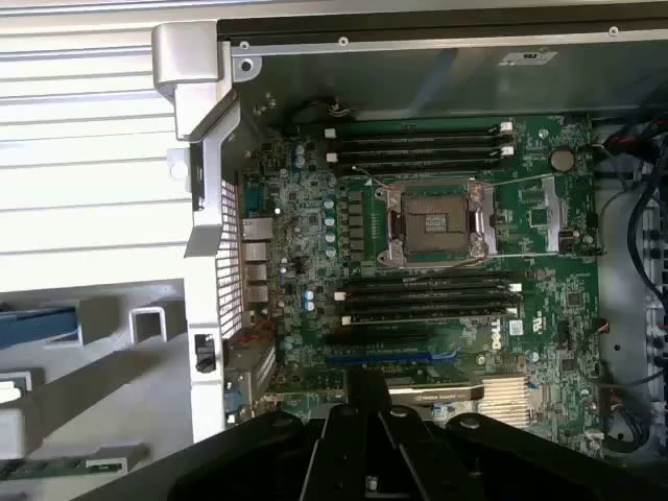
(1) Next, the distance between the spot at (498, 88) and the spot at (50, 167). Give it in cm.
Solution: around 39.0 centimetres
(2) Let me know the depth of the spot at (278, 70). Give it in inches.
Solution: around 9.1 inches
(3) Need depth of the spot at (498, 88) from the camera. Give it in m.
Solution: around 0.293 metres
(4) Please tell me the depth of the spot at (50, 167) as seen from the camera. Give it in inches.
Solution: around 14.7 inches
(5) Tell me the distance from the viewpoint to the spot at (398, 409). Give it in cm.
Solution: around 11.2 centimetres
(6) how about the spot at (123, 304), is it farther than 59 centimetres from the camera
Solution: no
